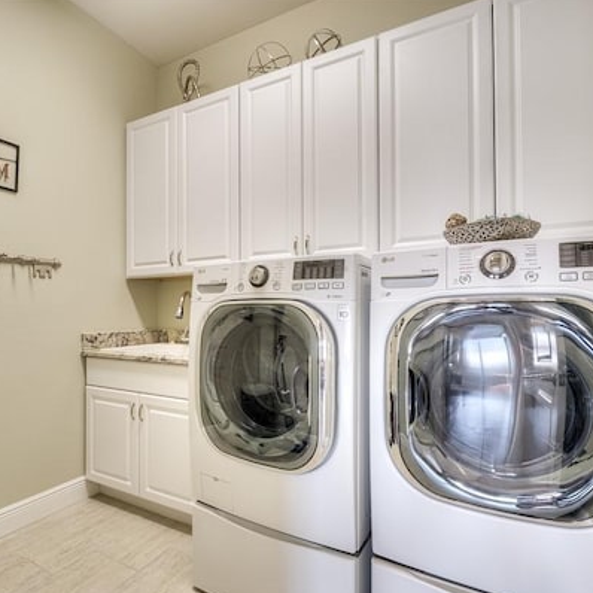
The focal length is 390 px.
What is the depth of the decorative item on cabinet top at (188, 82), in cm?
258.8
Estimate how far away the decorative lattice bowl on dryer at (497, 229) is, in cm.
112.3
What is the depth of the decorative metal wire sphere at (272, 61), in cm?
236.0
